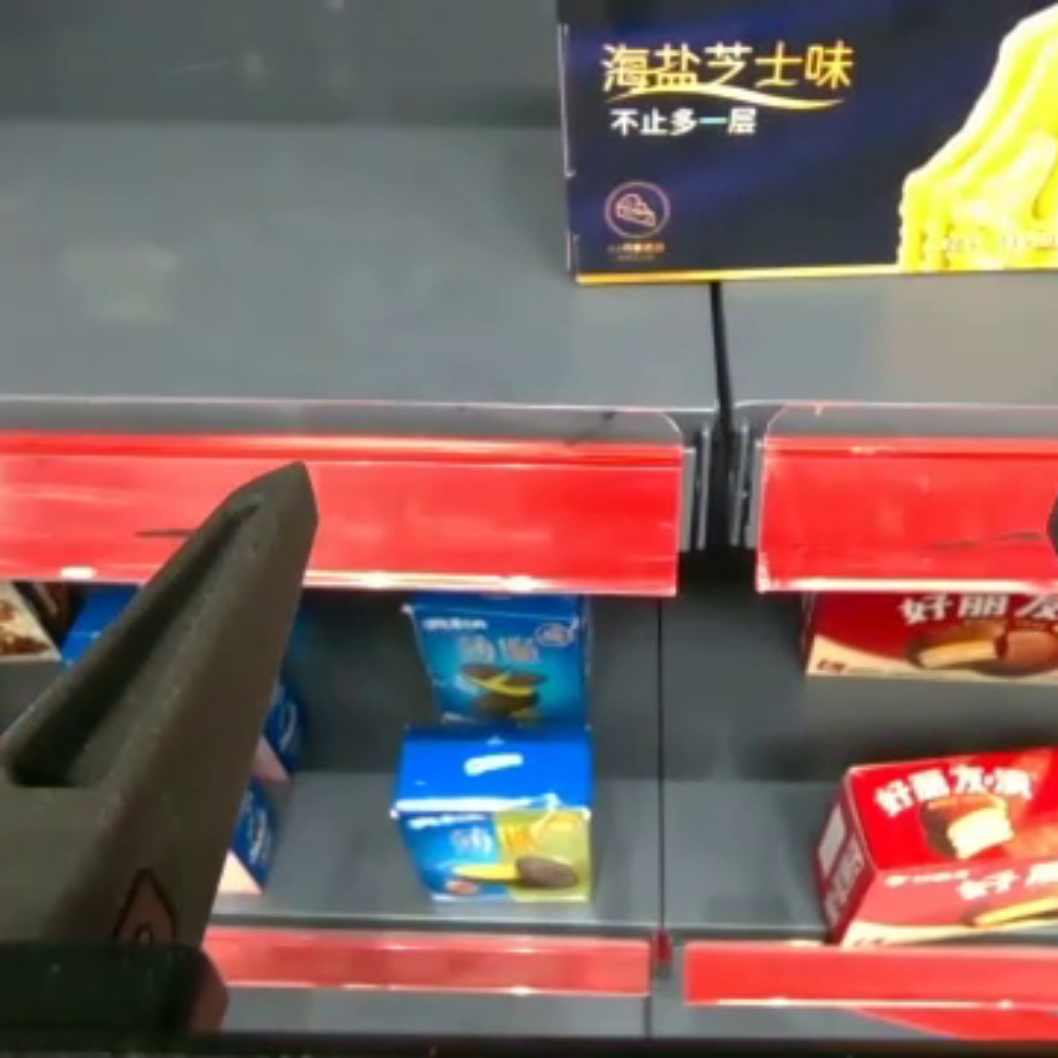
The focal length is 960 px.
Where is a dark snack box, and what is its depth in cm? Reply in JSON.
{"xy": [983, 841], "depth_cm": 46.6}
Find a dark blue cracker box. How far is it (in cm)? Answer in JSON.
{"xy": [492, 809], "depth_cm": 45.7}
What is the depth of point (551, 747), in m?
0.468
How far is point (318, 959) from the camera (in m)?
0.558
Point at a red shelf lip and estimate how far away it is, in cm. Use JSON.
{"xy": [454, 512], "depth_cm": 23.6}
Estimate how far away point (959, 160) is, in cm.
23.7
